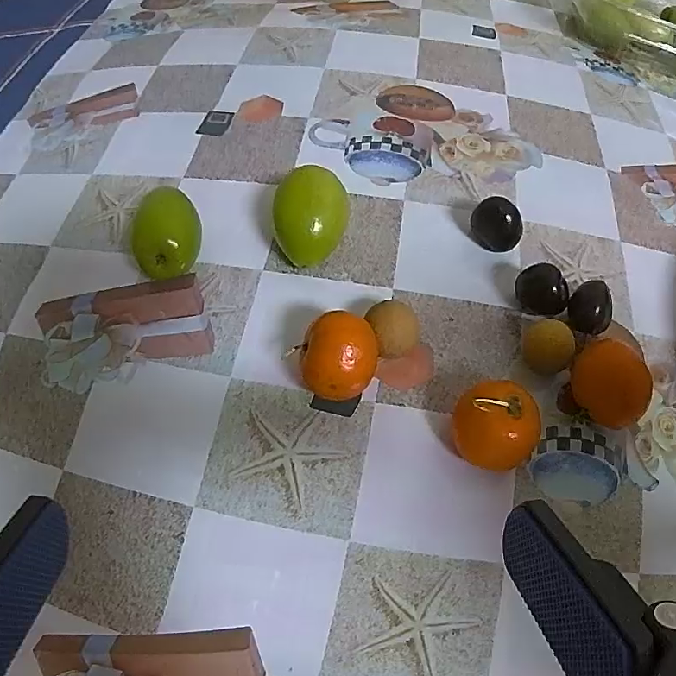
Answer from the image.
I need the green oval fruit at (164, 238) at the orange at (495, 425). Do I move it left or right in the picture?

Right

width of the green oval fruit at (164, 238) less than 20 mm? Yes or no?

No

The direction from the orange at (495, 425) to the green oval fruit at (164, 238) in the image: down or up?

Up

